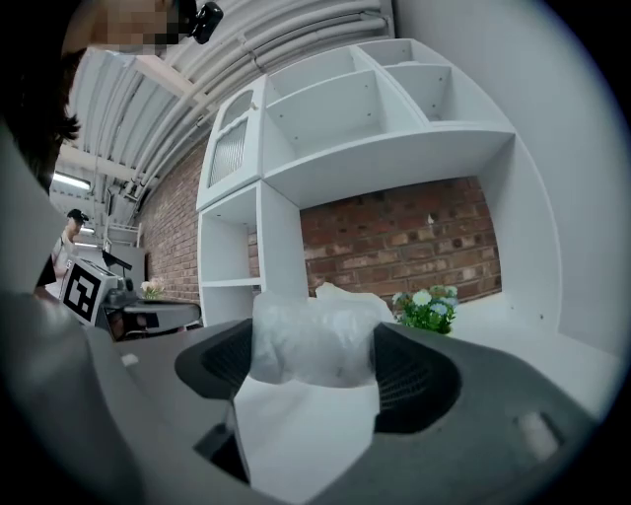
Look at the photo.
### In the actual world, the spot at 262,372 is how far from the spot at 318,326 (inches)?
They're about 2 in apart.

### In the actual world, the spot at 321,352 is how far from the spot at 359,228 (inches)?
They're about 21 in apart.

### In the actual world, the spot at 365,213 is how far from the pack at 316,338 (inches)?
They're about 22 in apart.

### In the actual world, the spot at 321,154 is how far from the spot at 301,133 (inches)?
They're about 14 in apart.

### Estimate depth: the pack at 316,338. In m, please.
0.08 m.

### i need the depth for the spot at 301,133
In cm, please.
Close to 53 cm.

